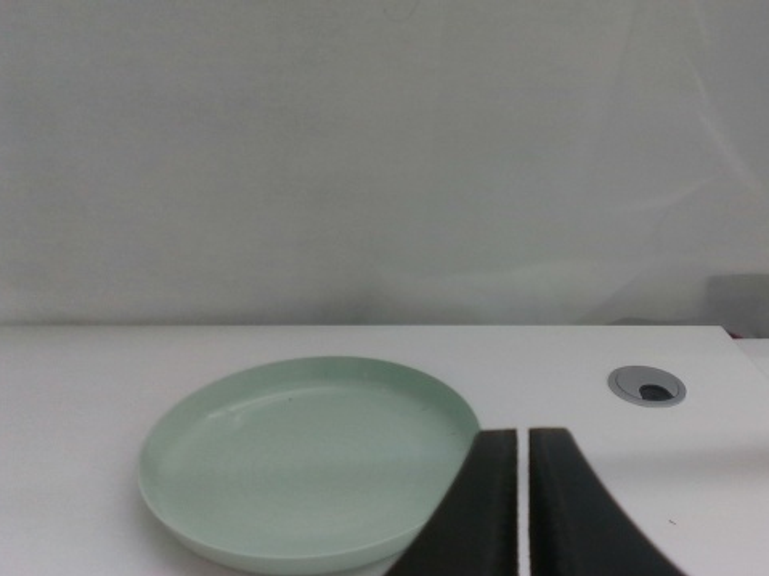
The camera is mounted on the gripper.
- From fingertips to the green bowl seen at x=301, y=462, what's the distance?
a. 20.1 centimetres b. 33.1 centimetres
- b.
